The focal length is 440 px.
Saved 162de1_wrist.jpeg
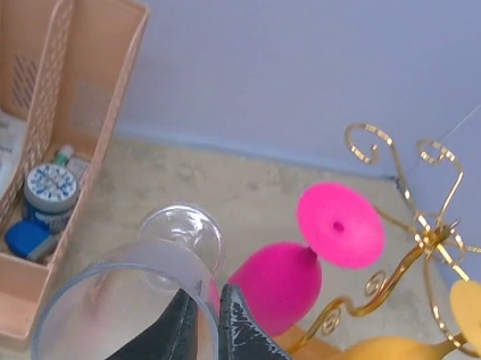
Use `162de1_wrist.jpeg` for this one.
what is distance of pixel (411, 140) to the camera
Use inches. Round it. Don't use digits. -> Thirty-nine inches.
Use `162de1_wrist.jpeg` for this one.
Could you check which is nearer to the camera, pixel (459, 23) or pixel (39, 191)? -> Pixel (39, 191).
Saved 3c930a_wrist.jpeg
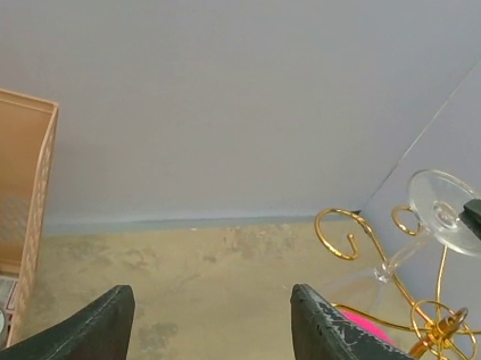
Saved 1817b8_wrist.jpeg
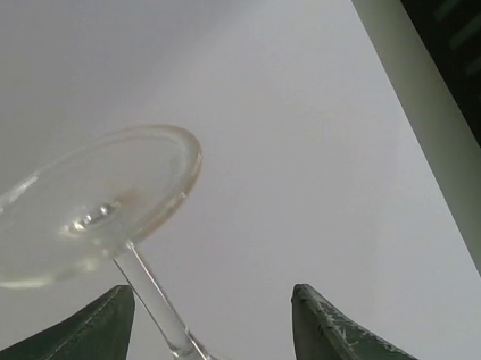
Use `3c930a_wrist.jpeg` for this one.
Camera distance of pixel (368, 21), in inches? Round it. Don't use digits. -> Twenty-six inches.
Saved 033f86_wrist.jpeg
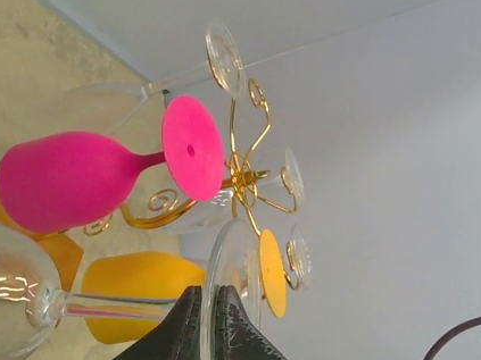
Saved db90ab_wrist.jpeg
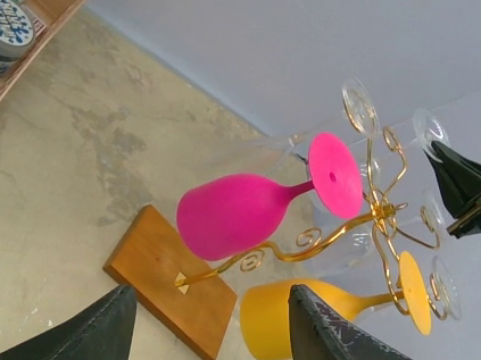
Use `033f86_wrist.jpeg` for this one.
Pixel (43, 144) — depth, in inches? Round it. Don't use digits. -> Thirteen inches.
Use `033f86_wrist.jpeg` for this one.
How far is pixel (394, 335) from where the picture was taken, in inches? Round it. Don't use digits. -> Thirty-one inches.
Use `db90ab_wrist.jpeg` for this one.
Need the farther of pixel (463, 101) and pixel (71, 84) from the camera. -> Pixel (463, 101).
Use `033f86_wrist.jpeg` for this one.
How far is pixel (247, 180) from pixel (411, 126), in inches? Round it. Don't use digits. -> Twenty-two inches.
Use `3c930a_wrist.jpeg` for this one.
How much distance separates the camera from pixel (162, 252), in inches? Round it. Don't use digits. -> Twenty-eight inches.
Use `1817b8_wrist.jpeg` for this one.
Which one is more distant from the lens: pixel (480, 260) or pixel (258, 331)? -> Pixel (480, 260).
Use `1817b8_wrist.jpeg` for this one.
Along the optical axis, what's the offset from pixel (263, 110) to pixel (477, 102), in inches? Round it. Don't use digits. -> Fifty-six inches.
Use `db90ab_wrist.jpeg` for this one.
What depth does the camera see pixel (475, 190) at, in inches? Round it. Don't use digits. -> Eighteen inches.
